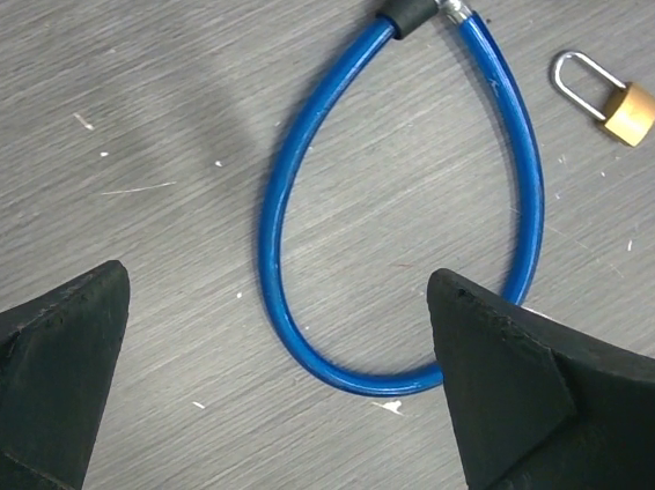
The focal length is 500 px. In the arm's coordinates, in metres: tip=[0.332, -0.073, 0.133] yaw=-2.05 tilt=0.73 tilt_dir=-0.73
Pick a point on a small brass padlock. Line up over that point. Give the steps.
Small brass padlock: at (632, 108)
Spot straight below the gripper: (228, 211)
Error right in the picture: about 0.237 m
Error up in the picture: about 0.056 m
Picture right, in the arm's axes = (cos(yaw), sin(yaw)) = (cos(-2.05), sin(-2.05)) = (-0.461, -0.887)
Picture up, in the arm's axes = (-sin(yaw), cos(yaw)) = (0.887, -0.461)
Move = error right * picture right + error up * picture up = 0.237 * (-0.461, -0.887) + 0.056 * (0.887, -0.461) = (-0.060, -0.236) m
Target = tip + move = (0.332, -0.073) + (-0.060, -0.236) = (0.272, -0.309) m
Distance to move = sqrt((-0.060)^2 + (-0.236)^2) = 0.244 m
Already lined up (within 0.02 m)? 0.244 >= 0.02, so no
